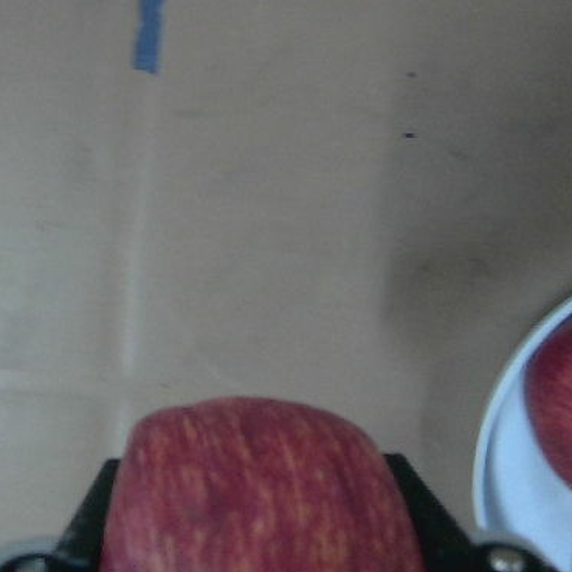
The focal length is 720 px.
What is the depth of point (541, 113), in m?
0.28
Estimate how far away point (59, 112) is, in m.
0.28
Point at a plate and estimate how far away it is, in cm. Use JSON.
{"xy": [524, 503], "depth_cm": 25.9}
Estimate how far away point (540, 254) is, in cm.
28.3
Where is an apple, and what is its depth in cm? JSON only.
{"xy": [248, 499], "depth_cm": 12.3}
